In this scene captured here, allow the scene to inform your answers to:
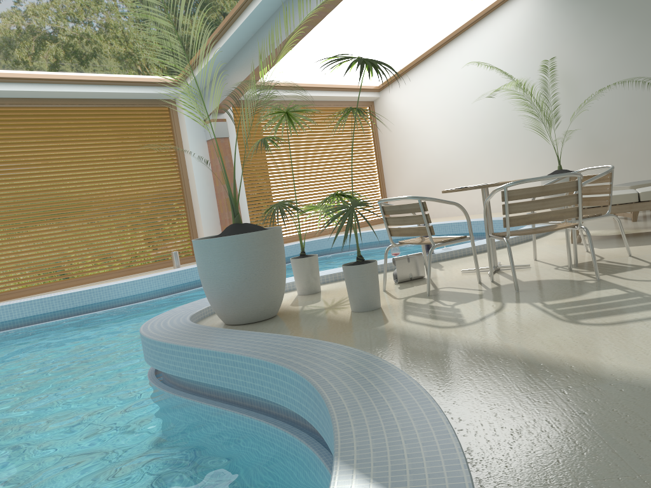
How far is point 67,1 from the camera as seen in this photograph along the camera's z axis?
17.5 m

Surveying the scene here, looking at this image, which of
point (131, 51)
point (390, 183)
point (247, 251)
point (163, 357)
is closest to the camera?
point (163, 357)

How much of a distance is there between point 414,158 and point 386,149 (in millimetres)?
892

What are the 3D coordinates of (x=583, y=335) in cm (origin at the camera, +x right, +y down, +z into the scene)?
(119, 42, 260)

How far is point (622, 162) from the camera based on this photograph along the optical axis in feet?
32.4

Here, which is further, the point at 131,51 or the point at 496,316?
the point at 131,51

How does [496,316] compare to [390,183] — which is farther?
[390,183]

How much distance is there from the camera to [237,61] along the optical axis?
9.35 metres

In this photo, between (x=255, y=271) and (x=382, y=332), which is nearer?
(x=382, y=332)

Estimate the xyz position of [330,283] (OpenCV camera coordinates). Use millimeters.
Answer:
(52, 373, 5382)

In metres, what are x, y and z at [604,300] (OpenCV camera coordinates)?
(1.58, 0.32, 3.18)

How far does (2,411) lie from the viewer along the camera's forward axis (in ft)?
12.0

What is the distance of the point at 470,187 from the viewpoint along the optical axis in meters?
4.52

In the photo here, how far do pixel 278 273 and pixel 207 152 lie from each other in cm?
697

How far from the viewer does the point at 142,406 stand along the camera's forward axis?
11.0ft

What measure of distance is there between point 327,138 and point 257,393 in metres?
10.8

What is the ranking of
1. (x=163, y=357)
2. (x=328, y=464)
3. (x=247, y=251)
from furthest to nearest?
(x=247, y=251) > (x=163, y=357) > (x=328, y=464)

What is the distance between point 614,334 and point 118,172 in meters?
8.93

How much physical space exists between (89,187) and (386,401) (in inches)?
345

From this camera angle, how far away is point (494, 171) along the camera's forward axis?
11.7 metres

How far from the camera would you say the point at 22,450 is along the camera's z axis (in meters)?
2.92

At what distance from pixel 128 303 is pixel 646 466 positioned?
292 inches

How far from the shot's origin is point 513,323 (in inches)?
117
